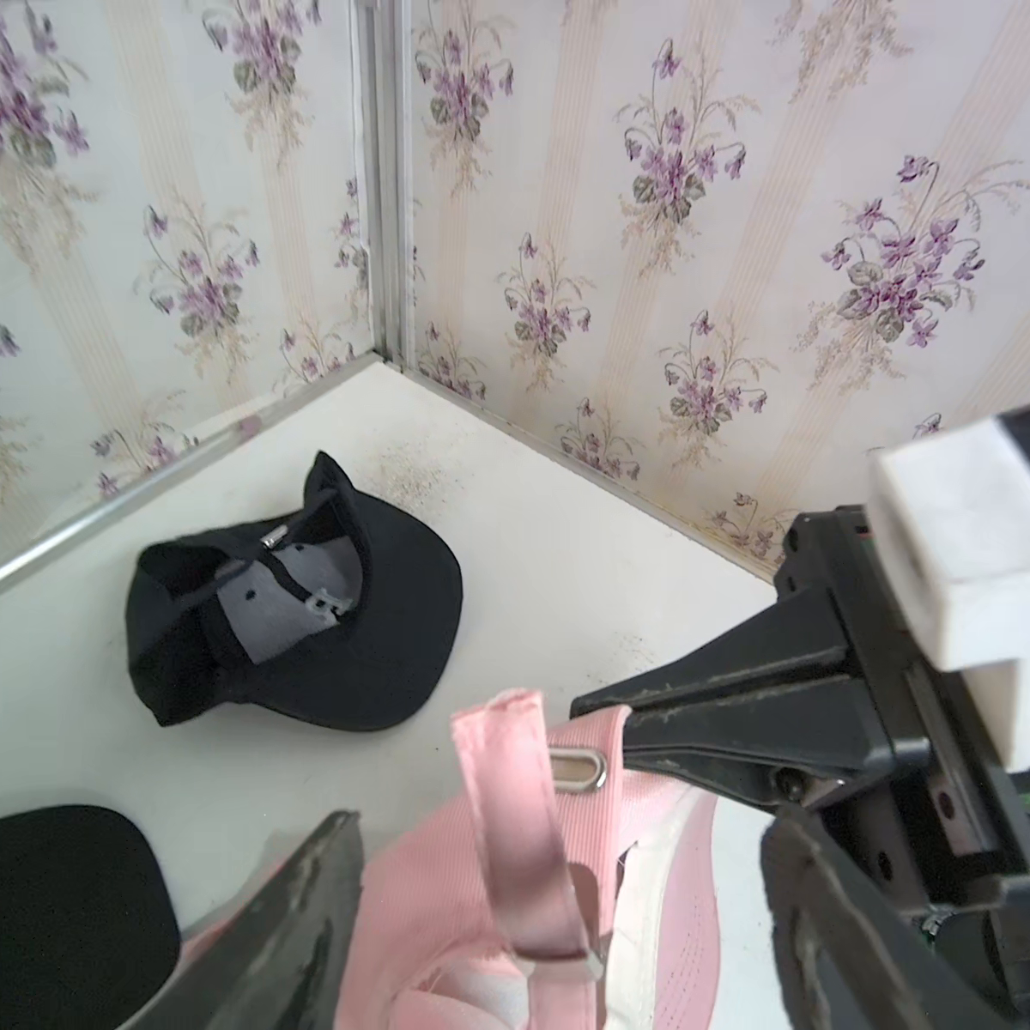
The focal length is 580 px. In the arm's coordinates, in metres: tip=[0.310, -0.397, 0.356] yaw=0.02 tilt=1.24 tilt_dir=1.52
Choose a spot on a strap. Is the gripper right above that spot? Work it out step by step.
Strap: at (501, 742)
Going straight down, the gripper lands at: (543, 879)
Offset right in the image: about -0.012 m
Offset up in the image: about 0.019 m
Image right, in the arm's axes = (cos(yaw), sin(yaw)) = (cos(0.02), sin(0.02)) = (1.000, 0.020)
Image up, in the arm's axes = (-sin(yaw), cos(yaw)) = (-0.020, 1.000)
Move = offset right * image right + offset up * image up = -0.012 * (1.000, 0.020) + 0.019 * (-0.020, 1.000) = (-0.012, 0.019) m
New position = tip + move = (0.310, -0.397) + (-0.012, 0.019) = (0.298, -0.378) m
Distance to move = sqrt((-0.012)^2 + 0.019^2) = 0.022 m
Lined up (within 0.02 m)? 0.022 >= 0.02, so no
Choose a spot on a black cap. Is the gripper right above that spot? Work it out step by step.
Black cap: at (352, 677)
Going straight down, the gripper lands at: (543, 879)
Offset right in the image: about -0.104 m
Offset up in the image: about 0.193 m
Image right, in the arm's axes = (cos(yaw), sin(yaw)) = (cos(0.02), sin(0.02)) = (1.000, 0.020)
Image up, in the arm's axes = (-sin(yaw), cos(yaw)) = (-0.020, 1.000)
Move = offset right * image right + offset up * image up = -0.104 * (1.000, 0.020) + 0.193 * (-0.020, 1.000) = (-0.108, 0.191) m
New position = tip + move = (0.310, -0.397) + (-0.108, 0.191) = (0.202, -0.206) m
Distance to move = sqrt((-0.108)^2 + 0.191^2) = 0.219 m
Lined up (within 0.02 m)? 0.219 >= 0.02, so no
